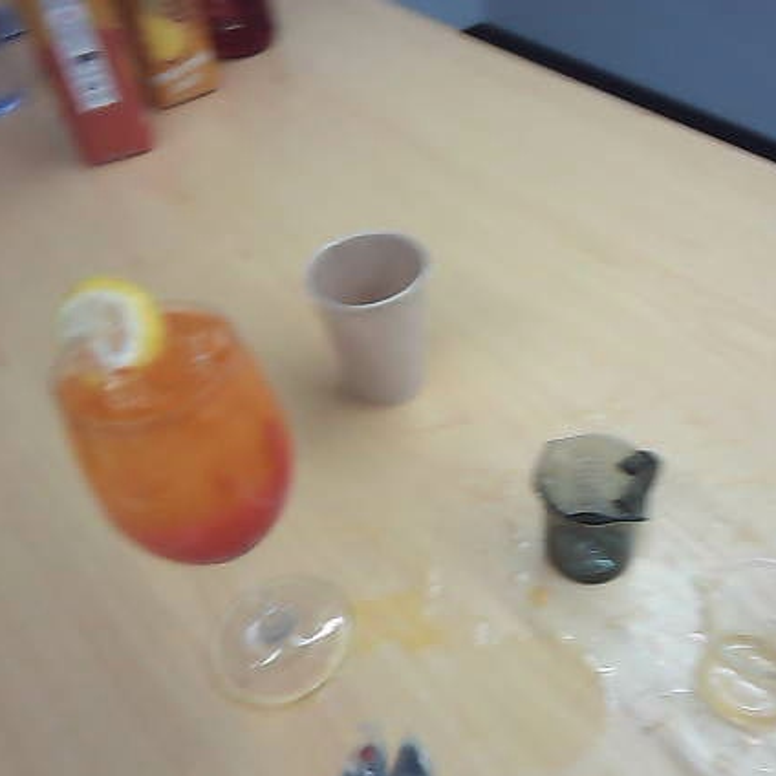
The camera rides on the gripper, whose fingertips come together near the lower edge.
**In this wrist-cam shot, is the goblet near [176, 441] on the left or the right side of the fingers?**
left

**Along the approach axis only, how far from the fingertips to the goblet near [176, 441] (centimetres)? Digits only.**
18

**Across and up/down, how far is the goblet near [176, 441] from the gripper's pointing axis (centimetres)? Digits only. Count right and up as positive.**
[-9, -7]

